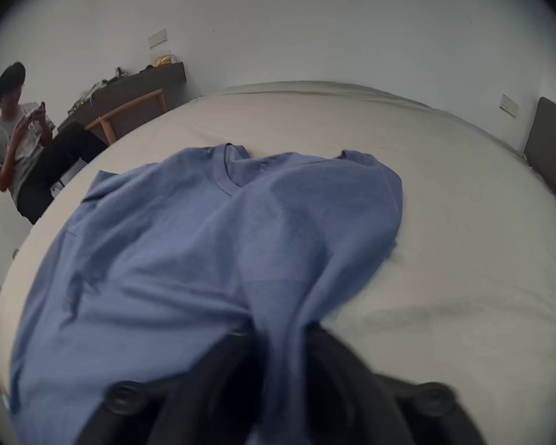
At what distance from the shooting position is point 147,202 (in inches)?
7.06

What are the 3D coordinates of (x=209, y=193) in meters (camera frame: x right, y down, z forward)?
(-0.069, -0.030, 0.190)

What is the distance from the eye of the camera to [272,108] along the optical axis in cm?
45.4

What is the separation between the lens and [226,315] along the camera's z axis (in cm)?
10.9

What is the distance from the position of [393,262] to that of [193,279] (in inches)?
5.88

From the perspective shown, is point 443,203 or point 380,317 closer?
point 380,317

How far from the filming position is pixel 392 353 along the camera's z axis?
0.087 m

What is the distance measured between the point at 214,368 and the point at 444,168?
1.244 ft

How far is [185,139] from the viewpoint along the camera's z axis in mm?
347

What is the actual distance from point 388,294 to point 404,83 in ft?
3.654

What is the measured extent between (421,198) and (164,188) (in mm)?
288

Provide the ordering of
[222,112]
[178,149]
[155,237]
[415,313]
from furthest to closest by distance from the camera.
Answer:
[222,112] → [178,149] → [155,237] → [415,313]

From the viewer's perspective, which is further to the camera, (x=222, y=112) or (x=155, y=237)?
(x=222, y=112)

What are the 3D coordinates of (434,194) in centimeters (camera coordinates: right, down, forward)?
(19.3, -3.8, 19.0)

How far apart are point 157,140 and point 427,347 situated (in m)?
0.558

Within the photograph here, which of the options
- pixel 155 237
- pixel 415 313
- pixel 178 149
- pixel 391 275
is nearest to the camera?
pixel 415 313

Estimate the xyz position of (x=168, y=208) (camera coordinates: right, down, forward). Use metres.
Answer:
(-0.112, -0.016, 0.181)

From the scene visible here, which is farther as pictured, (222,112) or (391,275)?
(222,112)

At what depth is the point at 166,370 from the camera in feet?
0.263

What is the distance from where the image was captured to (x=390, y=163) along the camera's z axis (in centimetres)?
23.9

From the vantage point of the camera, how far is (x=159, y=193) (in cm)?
18.8

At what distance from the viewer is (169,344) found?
0.094 m

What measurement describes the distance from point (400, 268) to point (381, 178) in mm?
91
